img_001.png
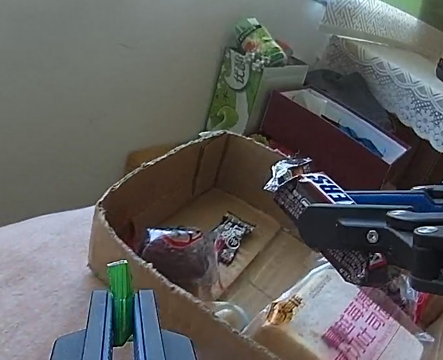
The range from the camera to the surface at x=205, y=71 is 872 millimetres.
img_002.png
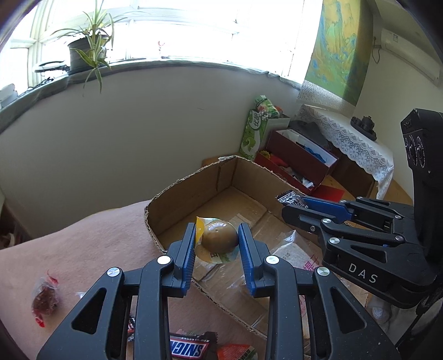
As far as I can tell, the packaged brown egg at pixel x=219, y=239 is 104 millimetres from the camera.
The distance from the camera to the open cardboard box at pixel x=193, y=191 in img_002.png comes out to 225 millimetres.
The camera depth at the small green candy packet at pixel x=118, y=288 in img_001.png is 116 millimetres.
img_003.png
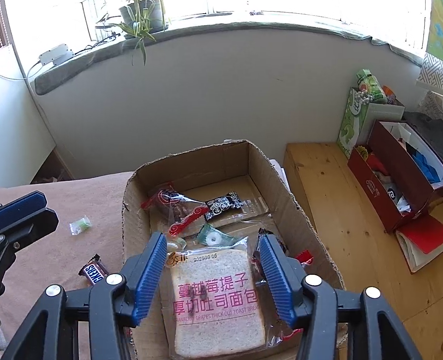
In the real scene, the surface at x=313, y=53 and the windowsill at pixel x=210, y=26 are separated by 314 millimetres, point to point.
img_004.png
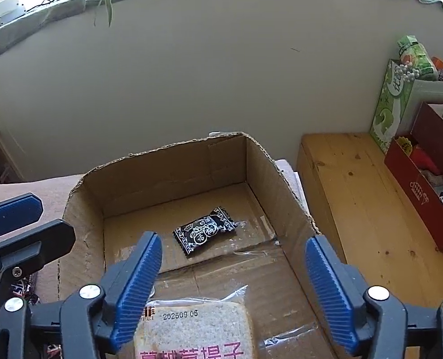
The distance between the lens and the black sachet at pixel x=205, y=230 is 232 millimetres.
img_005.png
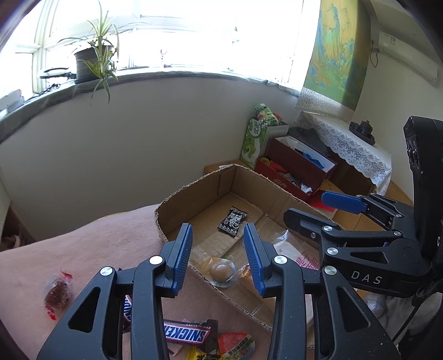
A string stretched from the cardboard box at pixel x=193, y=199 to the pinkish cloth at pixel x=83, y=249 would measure 195 millimetres.
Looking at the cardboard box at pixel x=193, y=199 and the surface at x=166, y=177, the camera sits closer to the cardboard box at pixel x=193, y=199.
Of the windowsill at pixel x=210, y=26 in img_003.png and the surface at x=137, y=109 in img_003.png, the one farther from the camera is the surface at x=137, y=109 in img_003.png.
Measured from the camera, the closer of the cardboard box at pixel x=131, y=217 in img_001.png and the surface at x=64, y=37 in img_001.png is the cardboard box at pixel x=131, y=217 in img_001.png.
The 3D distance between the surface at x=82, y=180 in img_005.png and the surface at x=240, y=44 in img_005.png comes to 1616 millimetres.
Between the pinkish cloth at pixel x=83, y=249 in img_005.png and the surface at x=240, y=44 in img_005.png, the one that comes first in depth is the pinkish cloth at pixel x=83, y=249 in img_005.png.
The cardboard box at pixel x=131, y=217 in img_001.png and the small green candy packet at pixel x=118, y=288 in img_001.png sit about 164 millimetres from each other.
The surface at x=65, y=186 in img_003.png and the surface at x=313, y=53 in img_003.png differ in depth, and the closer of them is the surface at x=65, y=186 in img_003.png.
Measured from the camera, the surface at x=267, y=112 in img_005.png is 717 millimetres away.
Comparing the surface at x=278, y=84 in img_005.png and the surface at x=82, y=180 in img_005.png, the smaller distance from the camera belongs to the surface at x=82, y=180 in img_005.png.
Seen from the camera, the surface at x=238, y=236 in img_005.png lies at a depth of 240 millimetres.
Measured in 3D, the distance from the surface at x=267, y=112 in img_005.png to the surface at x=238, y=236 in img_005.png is 656 millimetres.
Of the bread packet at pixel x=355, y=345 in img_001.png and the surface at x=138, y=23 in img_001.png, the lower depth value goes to the bread packet at pixel x=355, y=345 in img_001.png.
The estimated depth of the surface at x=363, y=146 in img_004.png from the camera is 703 millimetres.
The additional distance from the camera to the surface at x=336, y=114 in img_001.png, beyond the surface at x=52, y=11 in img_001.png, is 382 millimetres.
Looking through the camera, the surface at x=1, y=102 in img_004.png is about 608 millimetres away.
